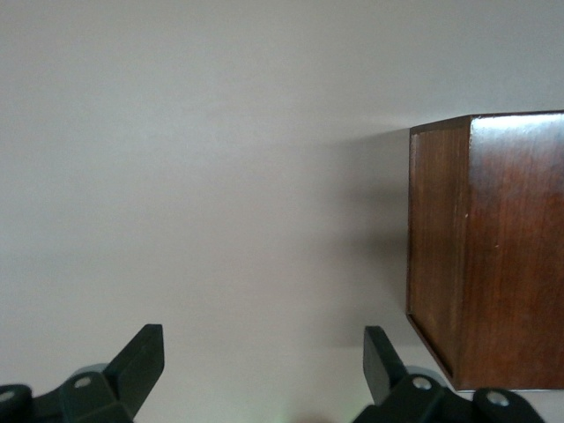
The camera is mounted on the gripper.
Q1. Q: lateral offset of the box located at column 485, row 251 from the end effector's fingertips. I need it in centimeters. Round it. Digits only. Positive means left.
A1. -25

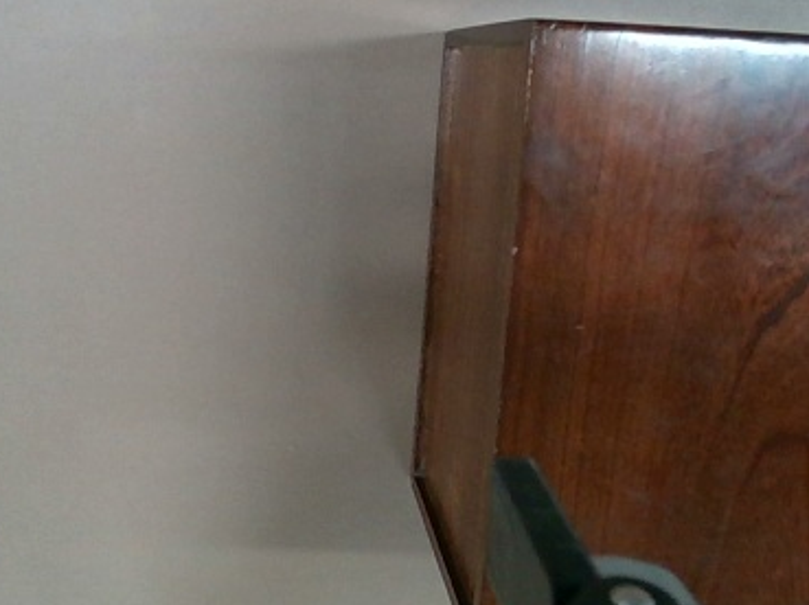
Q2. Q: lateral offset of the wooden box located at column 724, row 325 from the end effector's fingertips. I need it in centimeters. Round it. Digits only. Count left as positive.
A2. -23

